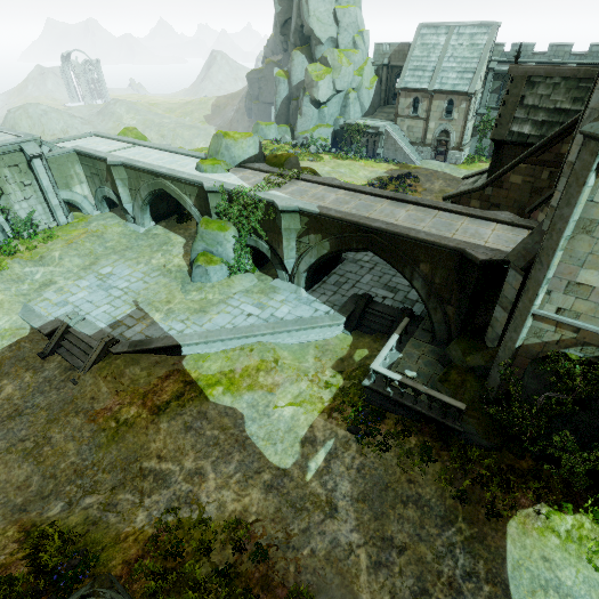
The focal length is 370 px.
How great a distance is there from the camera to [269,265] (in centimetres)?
2280

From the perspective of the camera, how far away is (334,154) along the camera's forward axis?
42.3 m

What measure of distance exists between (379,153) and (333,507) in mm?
40720

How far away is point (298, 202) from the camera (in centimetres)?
1777

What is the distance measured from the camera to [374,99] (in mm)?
46548

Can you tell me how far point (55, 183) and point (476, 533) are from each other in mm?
32142

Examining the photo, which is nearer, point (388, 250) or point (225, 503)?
point (225, 503)

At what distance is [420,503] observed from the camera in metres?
12.2

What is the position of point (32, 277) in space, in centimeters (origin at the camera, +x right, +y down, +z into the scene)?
(-1569, -131, 2213)

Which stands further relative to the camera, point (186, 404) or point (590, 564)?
point (186, 404)

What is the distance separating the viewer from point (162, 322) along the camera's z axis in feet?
61.2

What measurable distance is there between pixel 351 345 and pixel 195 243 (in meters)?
10.7

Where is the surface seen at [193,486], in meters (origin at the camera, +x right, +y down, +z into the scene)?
(-3.74, 6.64, 13.25)

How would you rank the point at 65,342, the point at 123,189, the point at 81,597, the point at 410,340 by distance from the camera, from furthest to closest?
the point at 123,189
the point at 65,342
the point at 410,340
the point at 81,597

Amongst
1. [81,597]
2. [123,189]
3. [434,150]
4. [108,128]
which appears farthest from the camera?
[108,128]

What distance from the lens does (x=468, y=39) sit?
38.0m

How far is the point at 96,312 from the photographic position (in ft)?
64.0

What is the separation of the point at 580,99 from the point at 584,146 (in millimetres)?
11701

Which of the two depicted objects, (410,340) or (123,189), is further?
(123,189)

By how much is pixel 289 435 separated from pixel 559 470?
30.7ft

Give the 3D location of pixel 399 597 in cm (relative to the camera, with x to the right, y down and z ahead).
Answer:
(289, 849, 1045)

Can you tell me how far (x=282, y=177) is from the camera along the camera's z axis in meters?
20.6

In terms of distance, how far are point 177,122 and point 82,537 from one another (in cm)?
8027
